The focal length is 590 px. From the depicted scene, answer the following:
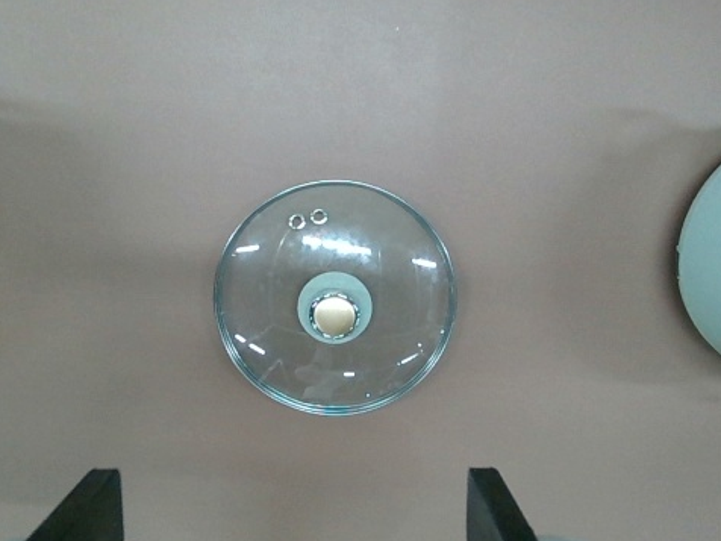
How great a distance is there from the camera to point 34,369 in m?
0.58

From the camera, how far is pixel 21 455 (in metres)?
0.60

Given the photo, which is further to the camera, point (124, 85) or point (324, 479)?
point (324, 479)

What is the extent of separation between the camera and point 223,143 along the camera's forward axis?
0.55 meters

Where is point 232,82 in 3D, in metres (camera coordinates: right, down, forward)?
(-0.119, -0.175, 0.536)

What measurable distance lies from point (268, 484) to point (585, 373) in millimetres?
350

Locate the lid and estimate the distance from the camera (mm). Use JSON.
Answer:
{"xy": [333, 299], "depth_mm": 510}

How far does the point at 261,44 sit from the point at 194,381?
1.103 feet

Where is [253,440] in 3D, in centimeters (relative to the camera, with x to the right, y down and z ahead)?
(-11.2, 17.7, 61.1)

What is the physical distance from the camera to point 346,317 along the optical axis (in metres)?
0.51

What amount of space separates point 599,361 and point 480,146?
253mm

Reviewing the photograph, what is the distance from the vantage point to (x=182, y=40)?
1.726ft

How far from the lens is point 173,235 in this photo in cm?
56.3

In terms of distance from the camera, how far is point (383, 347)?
1.962ft

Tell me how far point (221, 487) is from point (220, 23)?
1.530 feet

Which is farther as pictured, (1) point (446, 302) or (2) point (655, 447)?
(2) point (655, 447)

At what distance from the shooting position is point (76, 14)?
0.52 metres

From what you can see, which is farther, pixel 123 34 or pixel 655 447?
pixel 655 447
